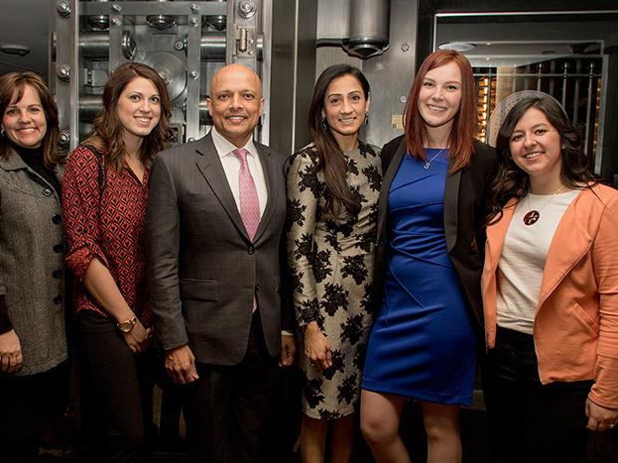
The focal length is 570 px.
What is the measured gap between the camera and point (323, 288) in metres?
1.84

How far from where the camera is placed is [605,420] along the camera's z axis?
1473 millimetres

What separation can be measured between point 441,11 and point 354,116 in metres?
1.61

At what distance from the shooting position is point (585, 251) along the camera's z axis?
4.87 ft

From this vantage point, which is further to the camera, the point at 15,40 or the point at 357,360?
the point at 15,40

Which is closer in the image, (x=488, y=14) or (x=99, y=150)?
(x=99, y=150)

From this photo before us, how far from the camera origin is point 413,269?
178 cm

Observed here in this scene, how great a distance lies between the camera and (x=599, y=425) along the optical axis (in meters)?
1.47

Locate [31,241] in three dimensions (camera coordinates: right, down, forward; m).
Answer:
(-0.83, 0.03, 1.69)

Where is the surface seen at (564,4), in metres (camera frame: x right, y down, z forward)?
(1.33, -1.18, 2.97)

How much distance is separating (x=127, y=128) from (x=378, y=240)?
866 millimetres

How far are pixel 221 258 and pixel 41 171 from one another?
26.8 inches

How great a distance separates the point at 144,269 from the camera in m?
1.77

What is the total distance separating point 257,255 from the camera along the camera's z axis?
169cm

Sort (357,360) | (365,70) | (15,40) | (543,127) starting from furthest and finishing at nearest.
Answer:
(15,40) → (365,70) → (357,360) → (543,127)

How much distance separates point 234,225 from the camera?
165 cm

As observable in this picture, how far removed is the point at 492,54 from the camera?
3.28 m

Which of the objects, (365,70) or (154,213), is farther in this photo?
(365,70)

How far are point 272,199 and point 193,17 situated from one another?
95cm

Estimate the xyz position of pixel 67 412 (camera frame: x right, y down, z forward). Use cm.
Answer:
(-107, 80, 250)

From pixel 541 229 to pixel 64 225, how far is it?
1.37 metres

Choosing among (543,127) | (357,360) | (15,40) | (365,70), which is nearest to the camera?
(543,127)

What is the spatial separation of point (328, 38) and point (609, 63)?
151 centimetres
